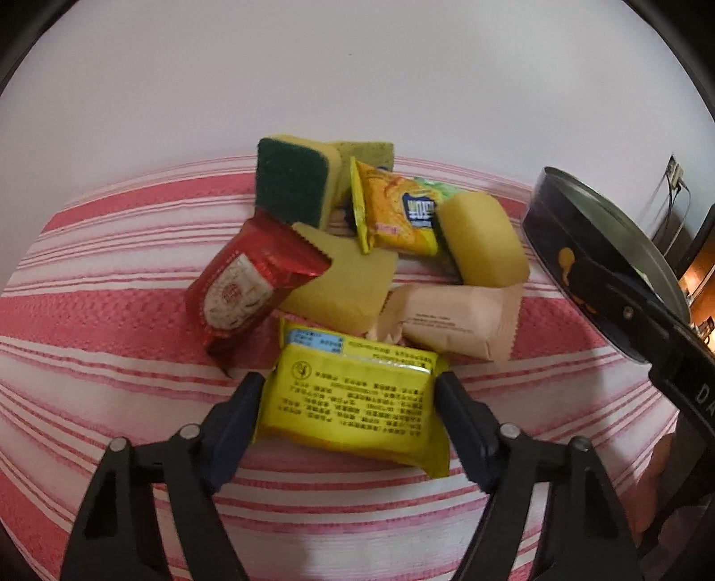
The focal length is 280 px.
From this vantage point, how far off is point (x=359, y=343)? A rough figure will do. Looks like 5 in.
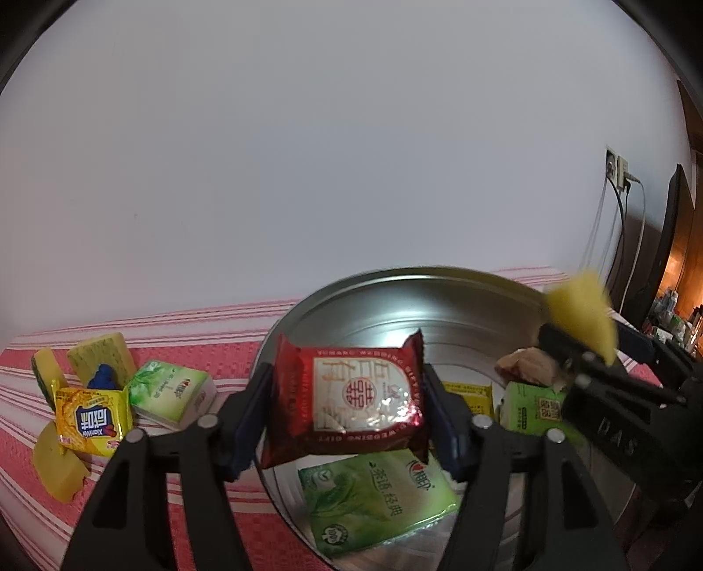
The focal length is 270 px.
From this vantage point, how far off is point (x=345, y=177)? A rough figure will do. Looks like 12 in.
